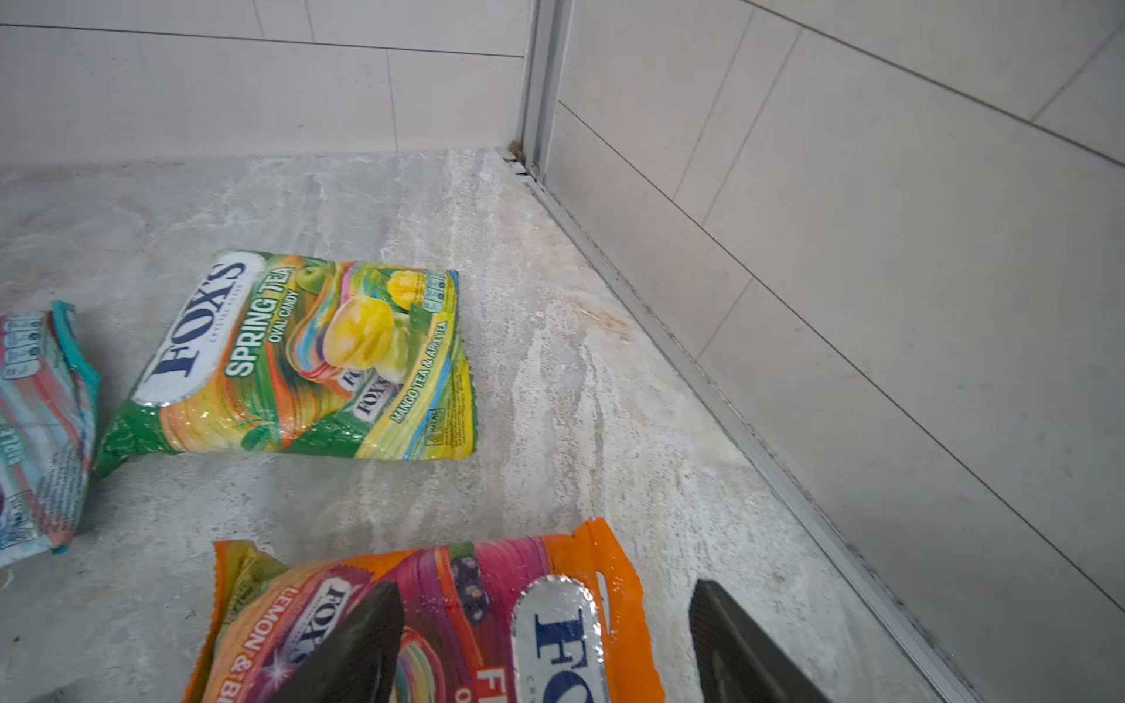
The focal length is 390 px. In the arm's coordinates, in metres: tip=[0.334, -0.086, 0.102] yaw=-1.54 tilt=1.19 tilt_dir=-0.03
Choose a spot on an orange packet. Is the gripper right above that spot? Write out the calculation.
Orange packet: pixel (474, 584)
Going straight down, the gripper lands at: (508, 659)
Gap right in the image ~ -0.015 m
Gap up in the image ~ 0.022 m
Image right, in the arm's axes = (cos(yaw), sin(yaw)) = (cos(-1.54), sin(-1.54)) = (0.031, -1.000)
Image up, in the arm's axes = (-sin(yaw), cos(yaw)) = (1.000, 0.031)
Move = gap right * image right + gap up * image up = -0.015 * (0.031, -1.000) + 0.022 * (1.000, 0.031) = (0.022, 0.016) m
Target = tip + move = (0.334, -0.086) + (0.022, 0.016) = (0.356, -0.070) m
Length of the move = sqrt(0.022**2 + 0.016**2) = 0.027 m
Lined up (within 0.02 m)? 0.027 >= 0.02, so no
